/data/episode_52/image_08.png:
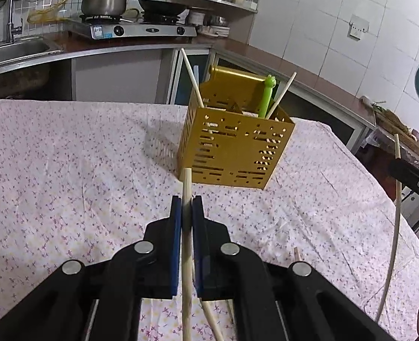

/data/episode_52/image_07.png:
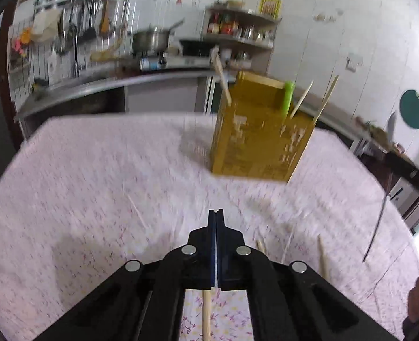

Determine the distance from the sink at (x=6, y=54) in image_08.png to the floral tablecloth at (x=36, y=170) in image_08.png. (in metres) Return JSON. {"answer_m": 0.809}
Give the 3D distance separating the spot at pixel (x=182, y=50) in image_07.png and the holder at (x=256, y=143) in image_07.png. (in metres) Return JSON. {"answer_m": 1.299}
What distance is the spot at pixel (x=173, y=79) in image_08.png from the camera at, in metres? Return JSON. {"answer_m": 1.275}
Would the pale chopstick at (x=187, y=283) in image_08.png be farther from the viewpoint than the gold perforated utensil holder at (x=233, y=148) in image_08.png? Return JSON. {"answer": false}
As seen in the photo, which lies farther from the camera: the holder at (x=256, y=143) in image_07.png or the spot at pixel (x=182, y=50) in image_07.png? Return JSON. {"answer": "spot at pixel (x=182, y=50) in image_07.png"}
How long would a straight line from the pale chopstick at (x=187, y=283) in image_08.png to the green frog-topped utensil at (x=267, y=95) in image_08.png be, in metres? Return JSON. {"answer_m": 0.315}
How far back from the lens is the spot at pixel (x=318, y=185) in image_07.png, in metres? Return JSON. {"answer_m": 0.326}
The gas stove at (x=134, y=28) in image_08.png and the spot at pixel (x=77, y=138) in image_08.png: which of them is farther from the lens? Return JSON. {"answer": "gas stove at (x=134, y=28) in image_08.png"}
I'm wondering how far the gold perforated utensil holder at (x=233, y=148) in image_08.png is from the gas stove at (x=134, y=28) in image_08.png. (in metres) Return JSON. {"answer_m": 0.969}
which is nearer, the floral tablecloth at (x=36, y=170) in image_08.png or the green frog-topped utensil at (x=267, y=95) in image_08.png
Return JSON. {"answer": "floral tablecloth"}
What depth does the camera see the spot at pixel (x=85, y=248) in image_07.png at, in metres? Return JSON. {"answer_m": 0.161}
